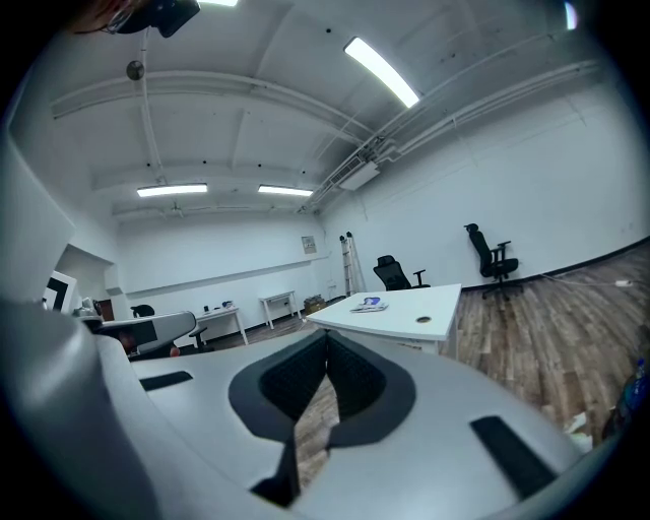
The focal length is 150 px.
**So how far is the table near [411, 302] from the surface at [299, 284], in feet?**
About 12.0 ft.

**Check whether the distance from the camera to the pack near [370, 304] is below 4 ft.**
Yes.

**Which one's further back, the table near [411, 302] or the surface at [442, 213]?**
The surface at [442, 213], I'd say.

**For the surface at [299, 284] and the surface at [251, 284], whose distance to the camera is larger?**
I think the surface at [299, 284].

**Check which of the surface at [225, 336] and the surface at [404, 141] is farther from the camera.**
I think the surface at [225, 336].

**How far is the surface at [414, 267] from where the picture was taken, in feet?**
9.3 ft or so.

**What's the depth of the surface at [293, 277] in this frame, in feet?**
Estimated at 13.4 ft.

